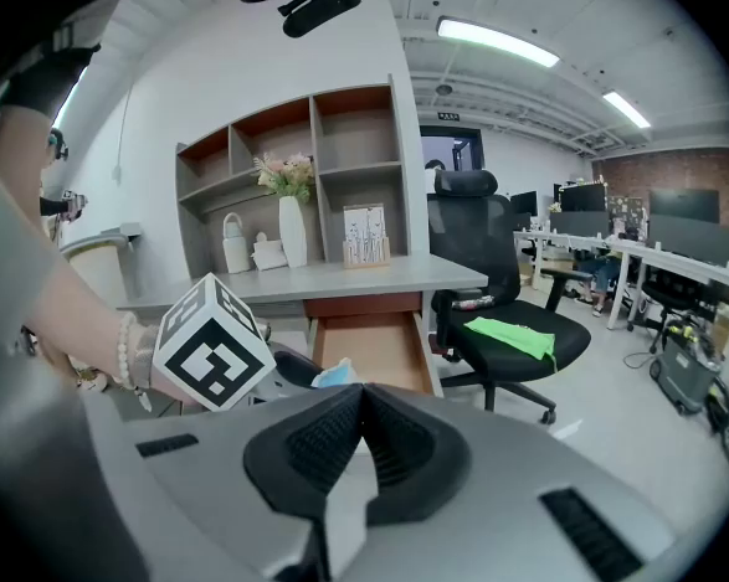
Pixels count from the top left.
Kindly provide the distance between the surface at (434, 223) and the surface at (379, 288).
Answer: 75.1 cm.
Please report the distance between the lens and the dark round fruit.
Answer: No dark round fruit visible.
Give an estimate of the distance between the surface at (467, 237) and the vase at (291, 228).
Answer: 79.9 cm.
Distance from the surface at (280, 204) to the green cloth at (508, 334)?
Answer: 83.8 cm.
